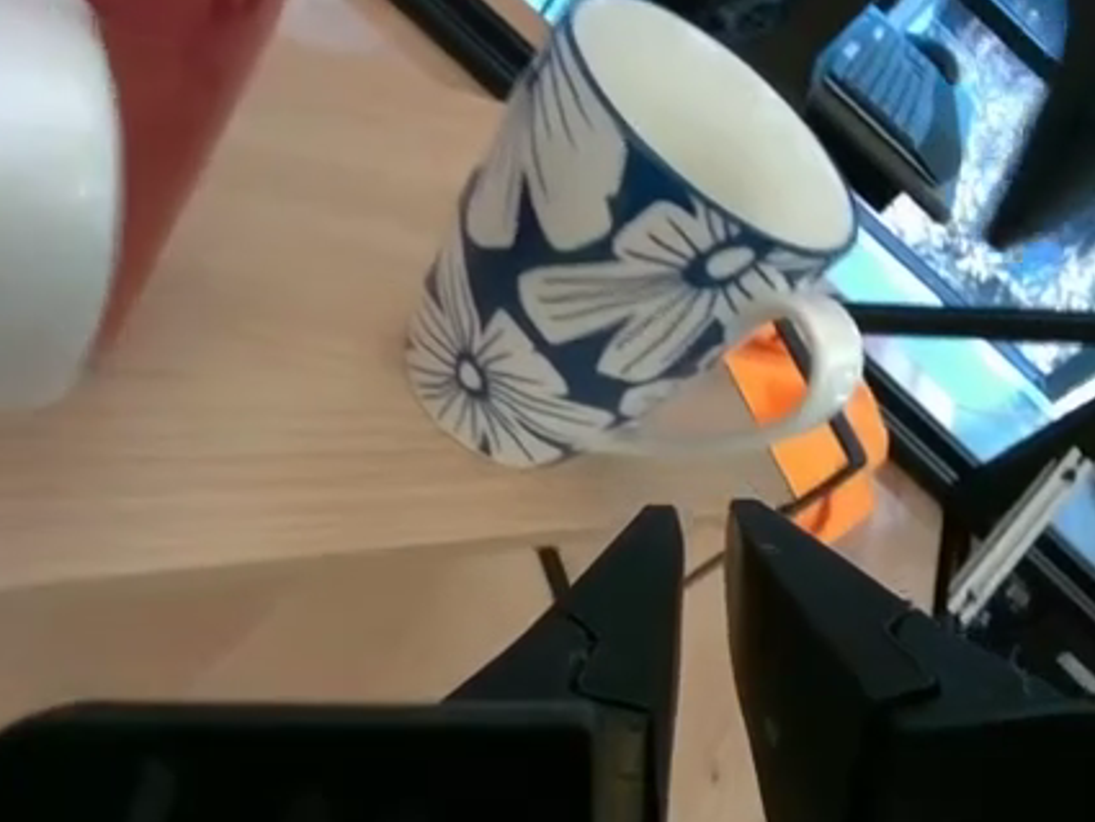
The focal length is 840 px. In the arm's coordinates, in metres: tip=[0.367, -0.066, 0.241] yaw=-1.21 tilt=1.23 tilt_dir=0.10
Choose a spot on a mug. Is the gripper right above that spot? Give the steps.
Mug: at (653, 207)
Where the gripper would land: (371, 789)
Offset right in the image ≈ -0.005 m (measured in the arm's xy plane; from this camera angle, the point appears right of the landing spot)
Offset up in the image ≈ 0.077 m
Image right, in the arm's axes = (cos(yaw), sin(yaw)) = (cos(-1.21), sin(-1.21)) = (0.353, -0.936)
Image up, in the arm's axes = (-sin(yaw), cos(yaw)) = (0.936, 0.353)
Move = offset right * image right + offset up * image up = -0.005 * (0.353, -0.936) + 0.077 * (0.936, 0.353) = (0.070, 0.032) m
New position = tip + move = (0.367, -0.066) + (0.070, 0.032) = (0.437, -0.034) m
Length of the move = sqrt(0.070^2 + 0.032^2) = 0.077 m
Lined up (within 0.02 m)? 0.077 >= 0.02, so no
